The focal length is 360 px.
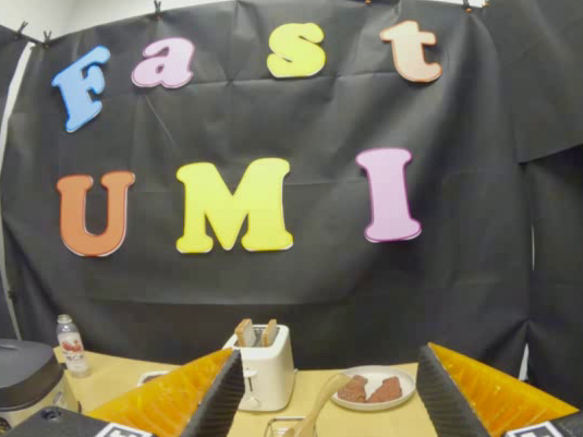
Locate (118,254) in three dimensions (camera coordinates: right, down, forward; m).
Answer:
(-0.562, 0.130, 1.031)

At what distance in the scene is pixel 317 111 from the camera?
1.07 meters

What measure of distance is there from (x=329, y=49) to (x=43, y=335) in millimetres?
1500

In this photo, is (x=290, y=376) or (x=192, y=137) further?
(x=192, y=137)

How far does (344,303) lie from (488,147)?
2.369 ft

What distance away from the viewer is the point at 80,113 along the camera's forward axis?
3.586ft

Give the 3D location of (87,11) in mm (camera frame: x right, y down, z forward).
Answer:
(-1150, -1256, 1333)

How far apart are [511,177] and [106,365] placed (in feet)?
4.64

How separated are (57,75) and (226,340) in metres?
1.35

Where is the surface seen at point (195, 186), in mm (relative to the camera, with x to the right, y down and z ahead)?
(-299, -110, 1060)

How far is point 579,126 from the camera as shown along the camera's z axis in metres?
0.64

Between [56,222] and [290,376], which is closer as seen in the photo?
[290,376]

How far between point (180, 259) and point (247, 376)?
1.691ft

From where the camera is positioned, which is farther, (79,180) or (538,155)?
(79,180)

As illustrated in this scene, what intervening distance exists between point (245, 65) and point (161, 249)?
736 millimetres

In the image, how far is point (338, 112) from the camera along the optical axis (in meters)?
1.06

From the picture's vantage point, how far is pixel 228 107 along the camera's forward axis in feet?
3.55

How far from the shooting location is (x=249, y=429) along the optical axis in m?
0.58

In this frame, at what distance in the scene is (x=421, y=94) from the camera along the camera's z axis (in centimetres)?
103.2

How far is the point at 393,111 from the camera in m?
1.04

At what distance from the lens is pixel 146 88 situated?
108.9 centimetres
